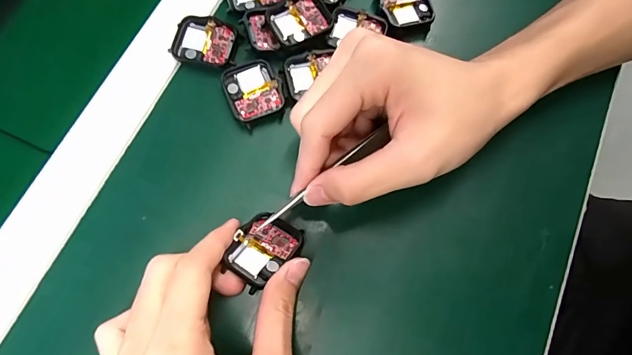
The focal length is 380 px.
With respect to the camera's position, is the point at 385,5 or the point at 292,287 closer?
the point at 292,287

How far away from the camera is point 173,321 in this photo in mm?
170

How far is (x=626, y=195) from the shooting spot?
1.425 m

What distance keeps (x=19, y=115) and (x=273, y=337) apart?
5.341ft

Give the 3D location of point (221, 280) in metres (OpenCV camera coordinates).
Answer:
(-0.056, 0.061, 0.225)

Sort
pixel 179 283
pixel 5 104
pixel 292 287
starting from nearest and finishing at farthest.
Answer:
pixel 179 283, pixel 292 287, pixel 5 104

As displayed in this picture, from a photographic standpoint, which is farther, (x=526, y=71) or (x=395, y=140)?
(x=526, y=71)

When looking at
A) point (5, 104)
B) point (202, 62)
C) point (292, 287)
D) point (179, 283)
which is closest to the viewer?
point (179, 283)

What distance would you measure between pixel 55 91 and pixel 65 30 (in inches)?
9.44

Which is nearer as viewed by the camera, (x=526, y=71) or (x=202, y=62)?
(x=526, y=71)

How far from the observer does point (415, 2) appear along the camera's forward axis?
0.290 metres

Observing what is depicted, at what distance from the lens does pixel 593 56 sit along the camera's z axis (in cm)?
24.2

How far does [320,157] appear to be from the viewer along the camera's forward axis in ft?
0.686

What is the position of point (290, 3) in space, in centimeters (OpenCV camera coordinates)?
(-1.8, -12.6, 27.5)

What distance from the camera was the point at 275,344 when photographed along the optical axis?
194 mm

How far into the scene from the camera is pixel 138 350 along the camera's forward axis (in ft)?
0.557

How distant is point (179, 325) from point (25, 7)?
5.002ft

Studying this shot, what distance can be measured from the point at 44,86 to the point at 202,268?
1568 millimetres

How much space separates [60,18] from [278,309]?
149.7 cm

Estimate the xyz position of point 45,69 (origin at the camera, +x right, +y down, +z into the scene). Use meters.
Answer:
(-0.964, -0.384, 1.358)

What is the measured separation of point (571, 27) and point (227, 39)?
0.738 feet

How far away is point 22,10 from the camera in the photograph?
124.7 cm

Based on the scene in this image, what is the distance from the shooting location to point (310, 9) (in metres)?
0.275
